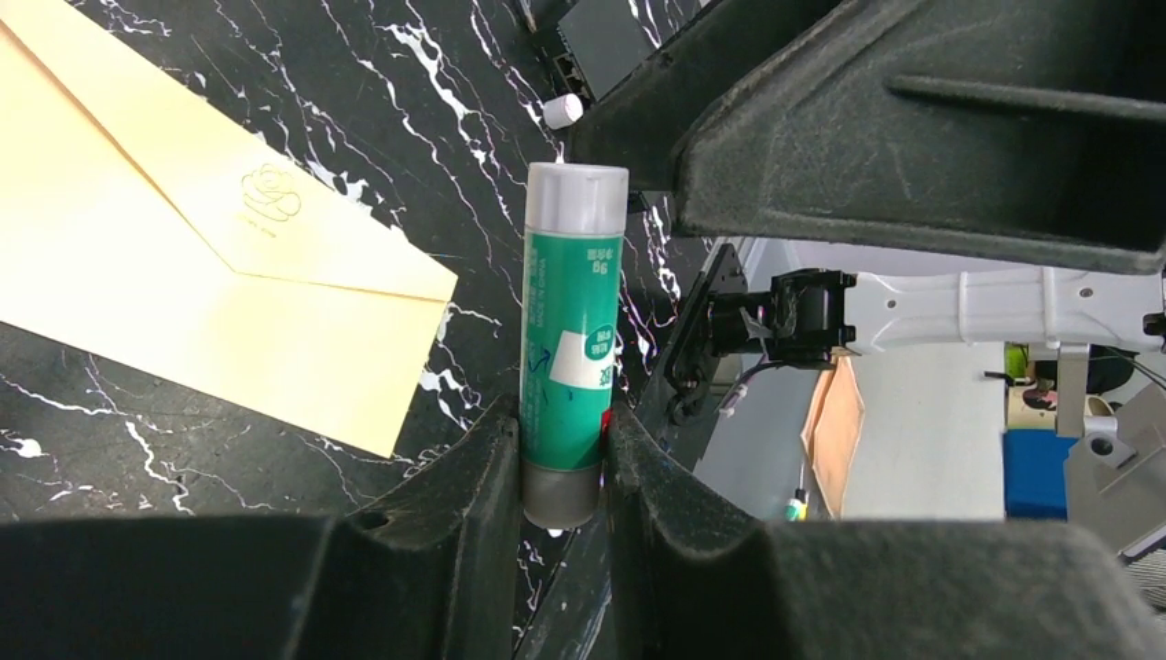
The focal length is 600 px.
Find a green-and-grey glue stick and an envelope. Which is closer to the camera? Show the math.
Green-and-grey glue stick: pixel (576, 193), depth ≈ 10.5 cm
Envelope: pixel (195, 267), depth ≈ 24.0 cm
Depths: 10.5 < 24.0
Closer to the camera: green-and-grey glue stick
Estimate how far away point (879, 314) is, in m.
0.486
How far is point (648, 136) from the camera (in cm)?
12.8
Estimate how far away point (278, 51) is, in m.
0.272
